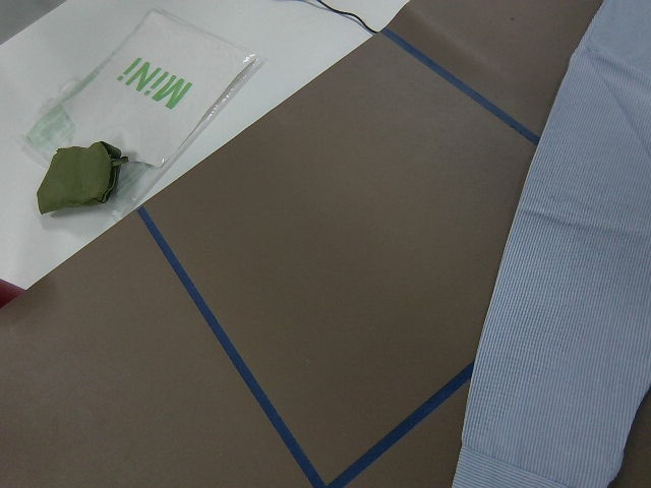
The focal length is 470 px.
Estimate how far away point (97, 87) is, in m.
0.86
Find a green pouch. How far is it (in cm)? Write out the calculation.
Position in the image: (82, 175)
Endpoints: (42, 182), (119, 169)
Apparent size = √((119 − 42)² + (182 − 169)²) = 78 px
Real size ≈ 12.4 cm
Depth = focal length × real size / apparent size = 470 × 12.4 / 78 = 74.7 cm
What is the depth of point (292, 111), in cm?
61.1
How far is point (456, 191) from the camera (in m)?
0.52
